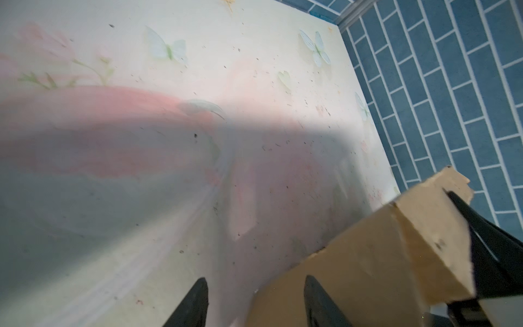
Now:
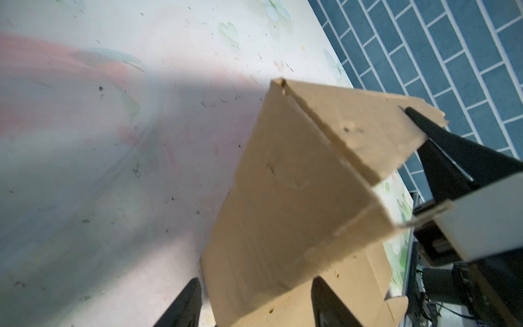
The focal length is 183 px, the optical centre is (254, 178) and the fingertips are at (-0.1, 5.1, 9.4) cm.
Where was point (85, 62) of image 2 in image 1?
[186, 112]
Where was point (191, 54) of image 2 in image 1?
[257, 101]
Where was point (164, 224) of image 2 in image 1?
[232, 257]
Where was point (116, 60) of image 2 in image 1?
[206, 110]
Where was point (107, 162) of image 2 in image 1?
[197, 200]
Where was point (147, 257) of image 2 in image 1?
[220, 286]
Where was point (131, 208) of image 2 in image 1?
[211, 241]
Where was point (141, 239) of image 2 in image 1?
[216, 269]
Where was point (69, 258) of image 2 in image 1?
[169, 283]
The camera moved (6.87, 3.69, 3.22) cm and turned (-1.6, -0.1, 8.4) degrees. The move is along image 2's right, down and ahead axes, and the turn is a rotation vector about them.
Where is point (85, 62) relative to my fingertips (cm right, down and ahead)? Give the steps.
Match in image 1: (186, 112)
Lens distortion: small
Without the rotation = (186, 112) rotated by (1.6, 0.1, -8.4) degrees = (176, 117)
Shift in x = 176 − 85 = 91 px
Pixels from centre = 176 − 254 = -78 px
Depth = (focal length × move right − pixels from centre × move ahead) ÷ shift = (183 × 6.87 − (-78) × 3.22) ÷ 91 = (1257.21 − (-251.16)) ÷ 91 = 1508.37 ÷ 91 = 16.6 cm
Right of the camera ≈ -15.2 cm
Down from the camera ≈ -9.8 cm
Offset = (right, down, depth) − fingertips = (-15.2, -9.8, 16.6) − (-0.1, 5.1, 9.4) = (-15.1, -14.9, 7.2) cm
Would closing now pinch that exact spot? no
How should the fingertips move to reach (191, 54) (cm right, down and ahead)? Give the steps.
Match in image 1: (257, 101)
Lens distortion: small
Without the rotation = (257, 101) rotated by (1.6, 0.1, -8.4) degrees = (246, 95)
Shift in x = 246 − 191 = 55 px
Pixels from centre = 246 − 254 = -8 px
Depth = (focal length × move right − pixels from centre × move ahead) ÷ shift = (183 × 6.87 − (-8) × 3.22) ÷ 55 = (1257.21 − (-25.76)) ÷ 55 = 1282.97 ÷ 55 = 23.3 cm
Right of the camera ≈ -7.9 cm
Down from the camera ≈ -14.8 cm
Offset = (right, down, depth) − fingertips = (-7.9, -14.8, 23.3) − (-0.1, 5.1, 9.4) = (-7.8, -19.9, 13.9) cm
Would closing now pinch that exact spot? no
